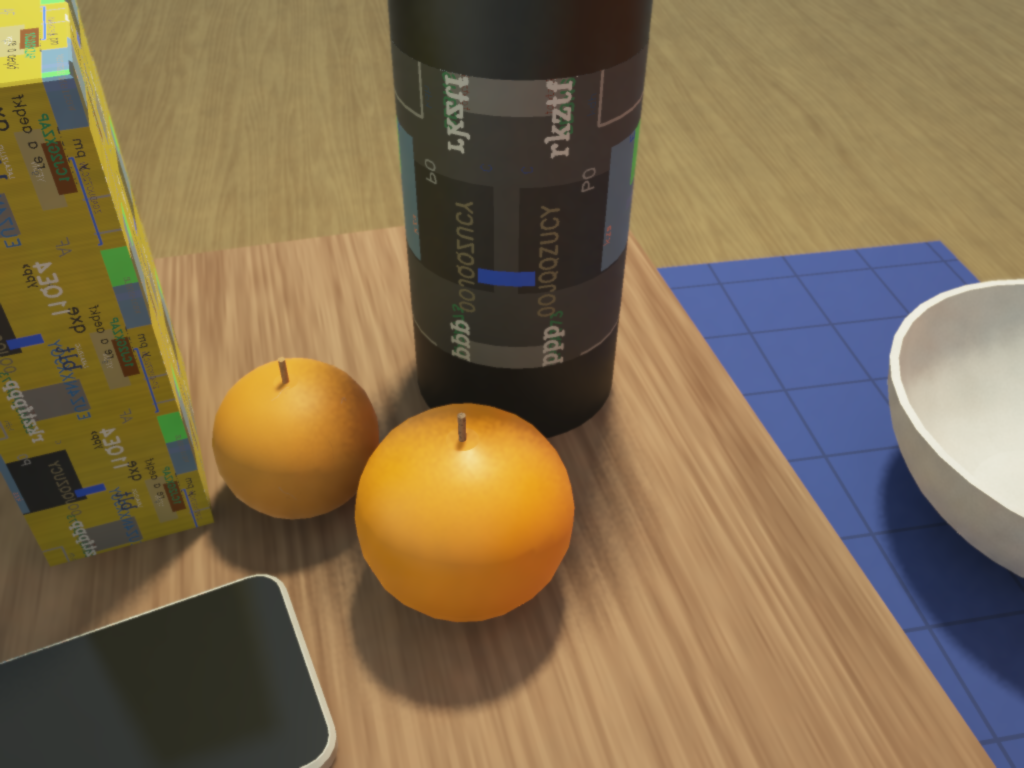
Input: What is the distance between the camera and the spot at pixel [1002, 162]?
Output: 1956 millimeters.
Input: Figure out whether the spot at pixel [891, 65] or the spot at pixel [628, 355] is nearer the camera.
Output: The spot at pixel [628, 355].
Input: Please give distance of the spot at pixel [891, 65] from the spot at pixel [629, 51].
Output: 2363 millimeters.
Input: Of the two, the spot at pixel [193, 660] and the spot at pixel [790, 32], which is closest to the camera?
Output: The spot at pixel [193, 660].
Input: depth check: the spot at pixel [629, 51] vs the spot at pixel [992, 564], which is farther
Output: The spot at pixel [992, 564].
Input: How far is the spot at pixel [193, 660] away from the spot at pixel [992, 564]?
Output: 284 millimeters.
